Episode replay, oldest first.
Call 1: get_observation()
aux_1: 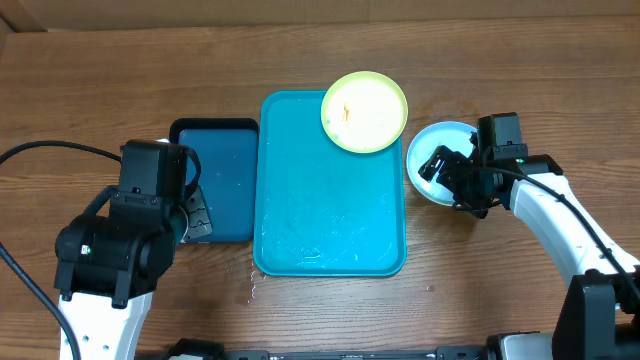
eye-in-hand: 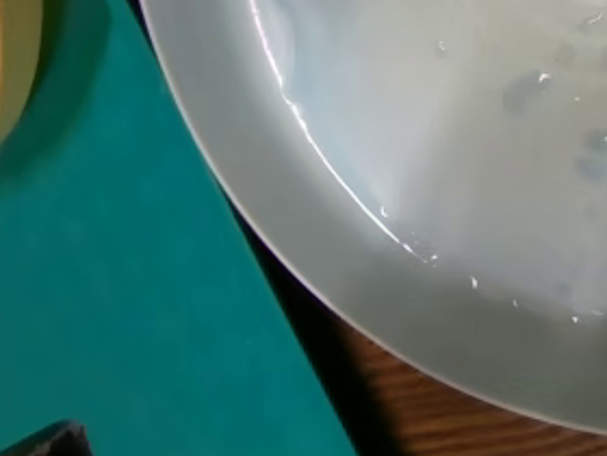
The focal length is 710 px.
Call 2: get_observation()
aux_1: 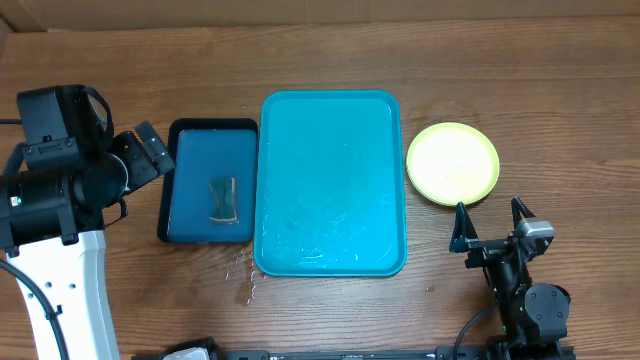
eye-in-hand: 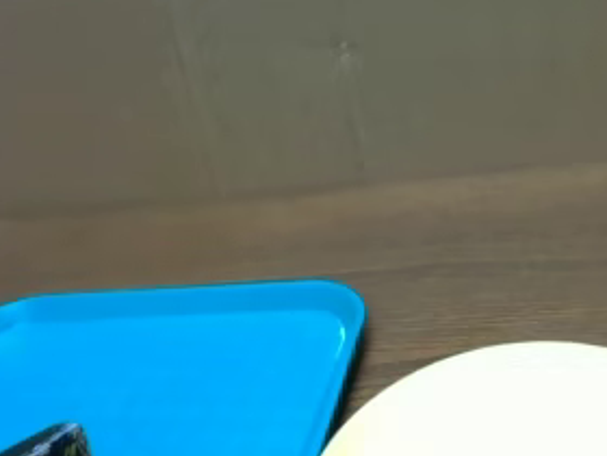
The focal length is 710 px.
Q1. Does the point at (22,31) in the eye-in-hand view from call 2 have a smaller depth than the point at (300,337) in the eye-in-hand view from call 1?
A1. no

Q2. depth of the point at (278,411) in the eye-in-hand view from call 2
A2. roughly 0.398 meters

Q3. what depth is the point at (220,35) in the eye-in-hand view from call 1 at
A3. roughly 0.156 meters

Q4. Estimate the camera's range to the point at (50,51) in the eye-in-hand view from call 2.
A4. roughly 0.690 meters

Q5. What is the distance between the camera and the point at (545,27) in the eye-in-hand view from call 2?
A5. roughly 0.549 meters

